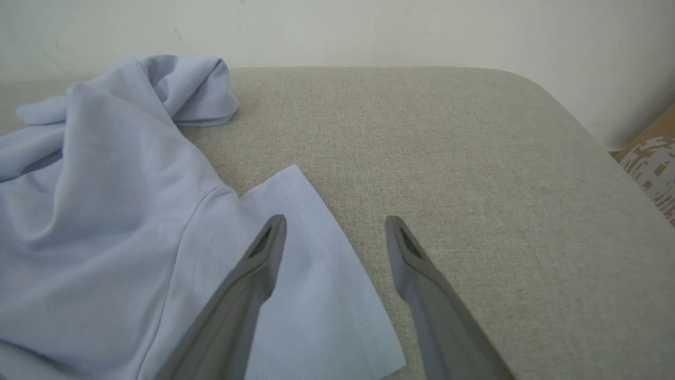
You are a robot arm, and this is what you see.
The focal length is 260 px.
**Question:** Where along the depth axis is the spot at x=281, y=314, counting from the camera in millimeters? Leave out the unit.
**Answer:** 140

**Question:** Point to a sleeve, then give the depth in millimeters.
**Answer:** x=316, y=264, 152 mm

